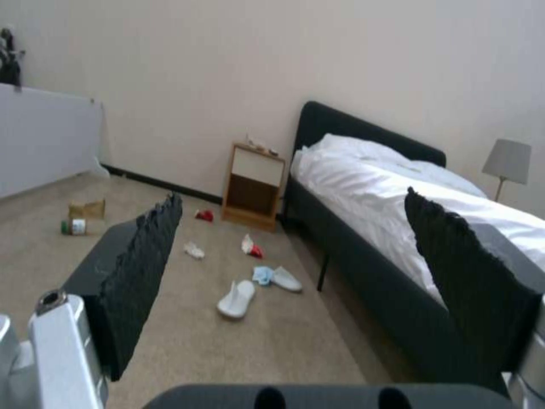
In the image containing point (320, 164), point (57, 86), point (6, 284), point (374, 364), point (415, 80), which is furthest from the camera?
point (415, 80)

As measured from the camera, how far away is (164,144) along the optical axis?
2.243 meters

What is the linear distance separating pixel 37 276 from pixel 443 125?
3042 mm

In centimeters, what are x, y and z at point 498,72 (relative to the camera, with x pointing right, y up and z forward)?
(212.6, 93.4, 259.1)

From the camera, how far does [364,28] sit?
231.9cm

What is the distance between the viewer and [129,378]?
2.352 feet

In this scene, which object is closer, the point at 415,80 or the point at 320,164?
the point at 320,164

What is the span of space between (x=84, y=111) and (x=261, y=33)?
1.363 m

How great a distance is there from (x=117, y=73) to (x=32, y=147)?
0.845 metres

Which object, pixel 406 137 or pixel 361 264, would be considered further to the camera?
pixel 406 137

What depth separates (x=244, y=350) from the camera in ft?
3.083

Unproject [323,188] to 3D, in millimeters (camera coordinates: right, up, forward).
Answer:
(295, 67, 1612)

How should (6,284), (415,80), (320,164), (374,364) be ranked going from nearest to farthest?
(6,284)
(374,364)
(320,164)
(415,80)

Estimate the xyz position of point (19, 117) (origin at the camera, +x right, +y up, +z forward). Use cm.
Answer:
(-122.8, 31.4, 132.1)

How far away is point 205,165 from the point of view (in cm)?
232.6

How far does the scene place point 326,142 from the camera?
2124 millimetres

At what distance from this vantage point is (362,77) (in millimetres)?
2406

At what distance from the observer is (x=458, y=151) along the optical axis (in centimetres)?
268.5

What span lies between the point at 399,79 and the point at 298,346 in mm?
2145

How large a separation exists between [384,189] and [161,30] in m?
1.891

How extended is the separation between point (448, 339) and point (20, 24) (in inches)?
112.26

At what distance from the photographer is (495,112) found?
266.7cm

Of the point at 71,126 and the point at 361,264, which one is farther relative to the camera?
the point at 71,126
